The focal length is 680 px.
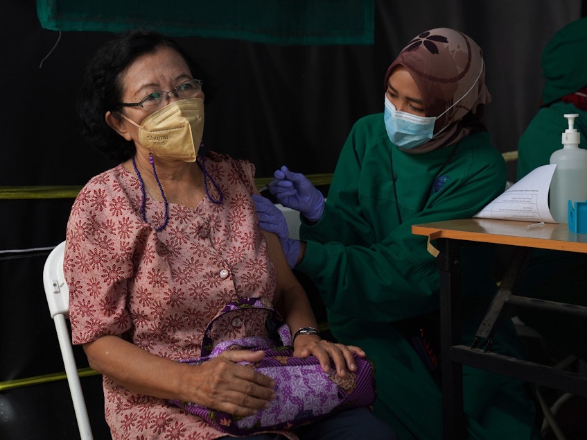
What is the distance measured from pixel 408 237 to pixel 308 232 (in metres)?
0.38

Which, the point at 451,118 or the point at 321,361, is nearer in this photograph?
the point at 321,361

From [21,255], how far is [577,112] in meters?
2.34

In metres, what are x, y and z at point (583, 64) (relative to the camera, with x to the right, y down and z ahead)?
(1.29, -0.69, 3.04)

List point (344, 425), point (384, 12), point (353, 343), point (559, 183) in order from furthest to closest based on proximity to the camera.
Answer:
point (384, 12), point (353, 343), point (559, 183), point (344, 425)

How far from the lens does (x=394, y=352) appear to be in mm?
2400

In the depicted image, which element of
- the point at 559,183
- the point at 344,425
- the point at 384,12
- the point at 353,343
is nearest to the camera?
the point at 344,425

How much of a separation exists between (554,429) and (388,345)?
77 centimetres

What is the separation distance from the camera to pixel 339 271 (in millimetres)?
2279

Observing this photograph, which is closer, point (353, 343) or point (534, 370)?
point (534, 370)

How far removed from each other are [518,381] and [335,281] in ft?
2.37

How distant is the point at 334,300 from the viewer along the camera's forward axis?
2324 mm

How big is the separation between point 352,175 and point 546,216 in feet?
2.42

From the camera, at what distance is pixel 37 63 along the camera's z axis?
234 centimetres

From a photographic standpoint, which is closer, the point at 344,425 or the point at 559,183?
the point at 344,425

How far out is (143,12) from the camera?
2.50 metres

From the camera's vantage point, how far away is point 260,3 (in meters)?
2.78

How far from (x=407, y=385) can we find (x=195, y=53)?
4.85 ft

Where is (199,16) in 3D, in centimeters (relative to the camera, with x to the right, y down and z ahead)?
(-36, -79, 264)

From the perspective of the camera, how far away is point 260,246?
6.48ft

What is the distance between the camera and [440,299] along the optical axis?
6.83ft

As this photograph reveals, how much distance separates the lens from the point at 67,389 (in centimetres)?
246

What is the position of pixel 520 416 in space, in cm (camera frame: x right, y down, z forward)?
(75, 65, 227)
